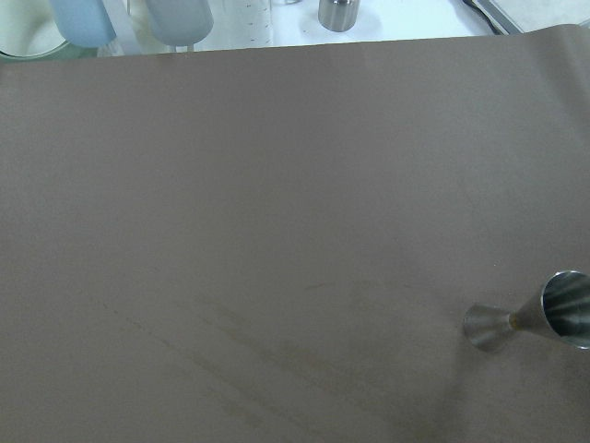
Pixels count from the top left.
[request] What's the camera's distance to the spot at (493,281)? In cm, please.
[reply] 38.6
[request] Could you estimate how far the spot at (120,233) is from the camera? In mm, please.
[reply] 388
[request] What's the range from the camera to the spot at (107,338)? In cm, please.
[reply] 35.4
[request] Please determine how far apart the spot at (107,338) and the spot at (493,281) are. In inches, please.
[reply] 13.3
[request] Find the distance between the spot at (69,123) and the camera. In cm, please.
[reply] 42.9
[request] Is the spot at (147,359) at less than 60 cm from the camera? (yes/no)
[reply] Yes
